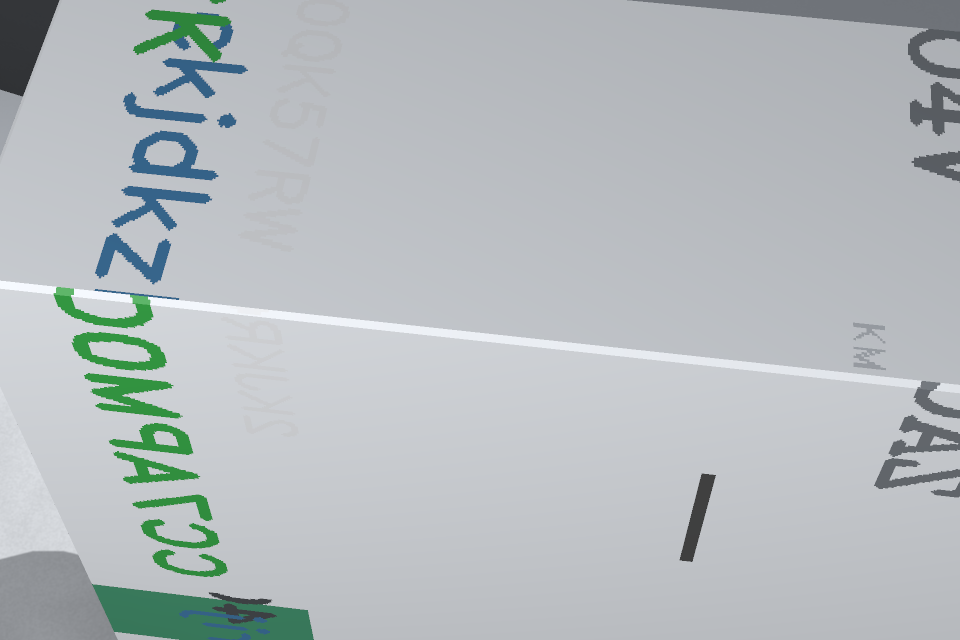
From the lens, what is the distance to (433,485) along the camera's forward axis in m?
0.25

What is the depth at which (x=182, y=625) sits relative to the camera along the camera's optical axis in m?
0.31

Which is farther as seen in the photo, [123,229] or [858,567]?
[858,567]

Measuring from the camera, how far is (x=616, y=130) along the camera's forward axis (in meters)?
0.23

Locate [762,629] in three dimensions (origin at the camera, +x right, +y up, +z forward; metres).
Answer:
(0.050, -0.054, 0.281)

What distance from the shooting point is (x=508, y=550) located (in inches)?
10.54

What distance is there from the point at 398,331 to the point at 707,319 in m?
0.04

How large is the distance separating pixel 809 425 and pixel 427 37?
8.3 cm

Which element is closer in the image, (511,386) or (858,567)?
(511,386)

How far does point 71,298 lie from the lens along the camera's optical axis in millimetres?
219

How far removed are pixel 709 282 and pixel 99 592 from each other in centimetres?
14.6

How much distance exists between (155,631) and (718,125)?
15.8cm

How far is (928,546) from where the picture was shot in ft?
0.81

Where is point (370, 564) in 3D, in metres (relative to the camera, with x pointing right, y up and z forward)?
(-0.019, -0.043, 0.279)

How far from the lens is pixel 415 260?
0.728 ft

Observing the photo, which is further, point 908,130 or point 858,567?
point 858,567

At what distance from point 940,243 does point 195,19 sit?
117 mm

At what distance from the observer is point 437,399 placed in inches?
9.04

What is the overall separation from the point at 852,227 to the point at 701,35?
0.136ft

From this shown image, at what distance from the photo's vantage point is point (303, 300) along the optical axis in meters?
0.22

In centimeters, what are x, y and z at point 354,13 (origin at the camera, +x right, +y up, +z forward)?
(-2.0, 4.8, 24.8)
